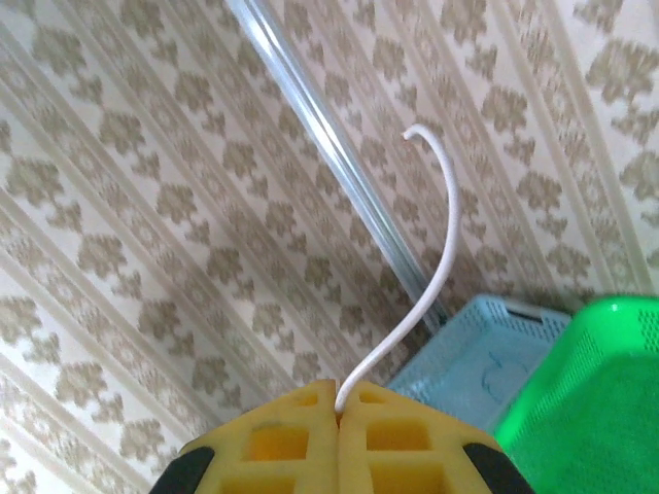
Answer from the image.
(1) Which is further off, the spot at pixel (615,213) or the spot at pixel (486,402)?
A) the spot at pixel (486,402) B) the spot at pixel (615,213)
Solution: A)
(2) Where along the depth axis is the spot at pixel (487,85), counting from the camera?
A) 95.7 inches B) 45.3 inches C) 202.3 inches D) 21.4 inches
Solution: D)
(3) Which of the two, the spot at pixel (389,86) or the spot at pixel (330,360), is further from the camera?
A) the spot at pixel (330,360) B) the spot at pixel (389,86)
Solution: A)
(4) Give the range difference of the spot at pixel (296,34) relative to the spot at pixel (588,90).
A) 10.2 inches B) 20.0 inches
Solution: A)
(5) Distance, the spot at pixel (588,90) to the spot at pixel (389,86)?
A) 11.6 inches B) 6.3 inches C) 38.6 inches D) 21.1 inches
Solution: A)
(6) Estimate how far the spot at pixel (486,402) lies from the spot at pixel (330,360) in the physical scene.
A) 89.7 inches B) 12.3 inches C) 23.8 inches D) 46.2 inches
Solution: B)
